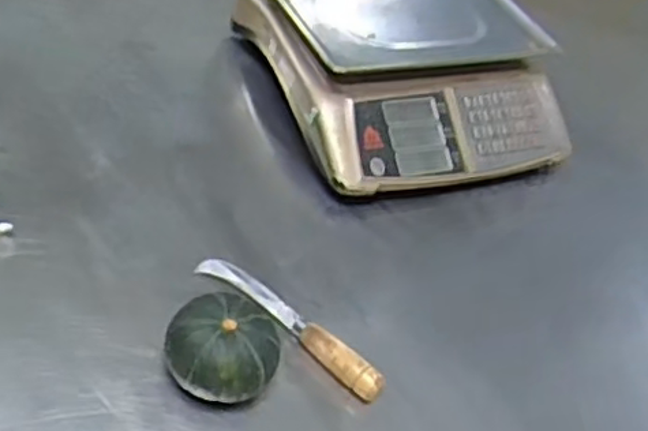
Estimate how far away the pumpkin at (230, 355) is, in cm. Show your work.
Edge pixels: (163, 347), (281, 347)
Actual size across the line of sight ≈ 9.9 cm
Size in the image = 281 − 163 = 118 px
Focal length ≈ 780 px
Distance from the camera = focal length × actual size / size in the image = 780 × 9.9 / 118 = 65.4 cm
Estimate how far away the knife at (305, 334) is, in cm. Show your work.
Edge pixels: (206, 259), (379, 392)
Actual size across the line of sight ≈ 19.9 cm
Size in the image = √((379 − 206)² + (392 − 259)²) = 218 px
Distance from the camera = focal length × actual size / size in the image = 780 × 19.9 / 218 = 71.2 cm
